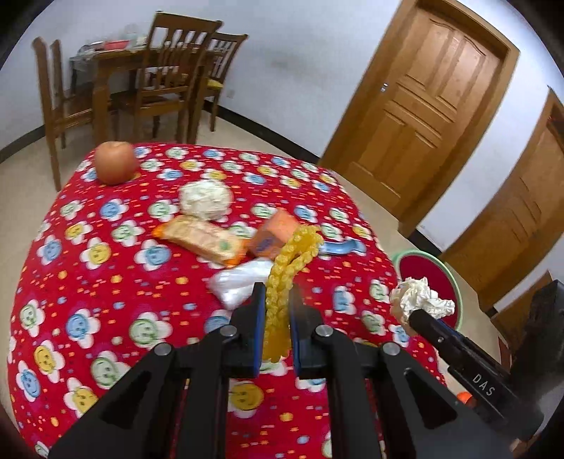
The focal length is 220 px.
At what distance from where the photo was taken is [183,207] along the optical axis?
24.0cm

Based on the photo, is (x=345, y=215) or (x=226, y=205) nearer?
(x=226, y=205)

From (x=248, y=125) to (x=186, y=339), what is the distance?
2.06 metres

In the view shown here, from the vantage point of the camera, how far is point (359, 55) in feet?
3.61

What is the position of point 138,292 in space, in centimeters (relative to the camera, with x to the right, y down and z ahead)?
(-13.8, 5.8, 17.4)

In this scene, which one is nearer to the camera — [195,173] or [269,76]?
[195,173]

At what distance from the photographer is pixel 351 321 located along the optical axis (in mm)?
234

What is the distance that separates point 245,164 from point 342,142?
1.49 m

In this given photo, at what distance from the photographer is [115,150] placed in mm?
227

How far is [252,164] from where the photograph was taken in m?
0.41

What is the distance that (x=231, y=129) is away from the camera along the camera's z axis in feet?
6.03

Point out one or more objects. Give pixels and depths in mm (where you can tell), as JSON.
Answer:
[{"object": "clear plastic bag", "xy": [239, 285]}, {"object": "apple", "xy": [114, 162], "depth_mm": 229}, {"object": "yellow foam net sleeve", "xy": [287, 268]}, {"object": "red flowered tablecloth", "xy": [106, 282], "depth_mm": 163}, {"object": "orange snack packet", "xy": [202, 240], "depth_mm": 220}, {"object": "orange box", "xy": [273, 236], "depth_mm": 221}]

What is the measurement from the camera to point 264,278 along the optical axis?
212 mm

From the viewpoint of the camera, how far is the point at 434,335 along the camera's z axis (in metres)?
0.13

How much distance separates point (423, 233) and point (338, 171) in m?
0.95

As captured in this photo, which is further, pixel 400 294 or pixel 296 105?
pixel 296 105

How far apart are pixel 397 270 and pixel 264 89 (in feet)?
6.15

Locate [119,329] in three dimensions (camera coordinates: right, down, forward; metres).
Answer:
(-0.144, 0.087, 0.141)
